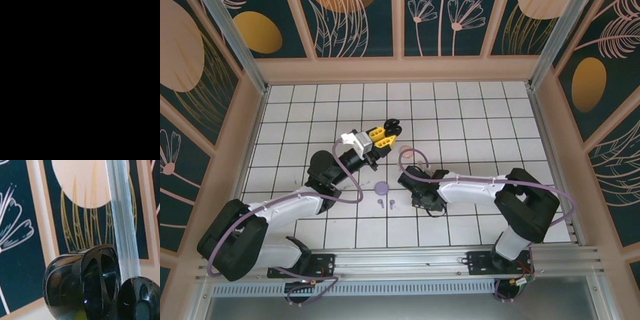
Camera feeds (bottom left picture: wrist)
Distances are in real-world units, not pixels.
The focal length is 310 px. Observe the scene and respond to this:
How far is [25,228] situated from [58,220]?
0.294ft

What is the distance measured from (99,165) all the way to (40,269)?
320 millimetres

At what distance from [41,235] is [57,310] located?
61.3cm

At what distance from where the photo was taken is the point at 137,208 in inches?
33.57

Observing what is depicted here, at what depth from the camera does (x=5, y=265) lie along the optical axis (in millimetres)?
645

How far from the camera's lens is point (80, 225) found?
784 millimetres

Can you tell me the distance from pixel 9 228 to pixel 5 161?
5.08 inches

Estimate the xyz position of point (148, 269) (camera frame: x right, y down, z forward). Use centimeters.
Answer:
(19.6, 8.6, 87.6)

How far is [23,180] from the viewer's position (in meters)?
0.668

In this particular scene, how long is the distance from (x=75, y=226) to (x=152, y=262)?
248 mm

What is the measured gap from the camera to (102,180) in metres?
0.839

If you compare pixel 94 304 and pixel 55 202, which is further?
pixel 55 202

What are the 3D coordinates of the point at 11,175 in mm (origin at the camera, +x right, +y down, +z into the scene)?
(-133, -128, 649)

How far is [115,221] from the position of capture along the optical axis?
0.877m

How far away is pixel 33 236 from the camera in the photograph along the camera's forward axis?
2.256 feet

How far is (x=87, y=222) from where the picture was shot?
2.624 ft

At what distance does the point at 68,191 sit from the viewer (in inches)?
29.64

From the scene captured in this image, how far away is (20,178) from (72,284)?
0.601m

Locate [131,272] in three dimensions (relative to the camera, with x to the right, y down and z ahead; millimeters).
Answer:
(149, 94, 897)
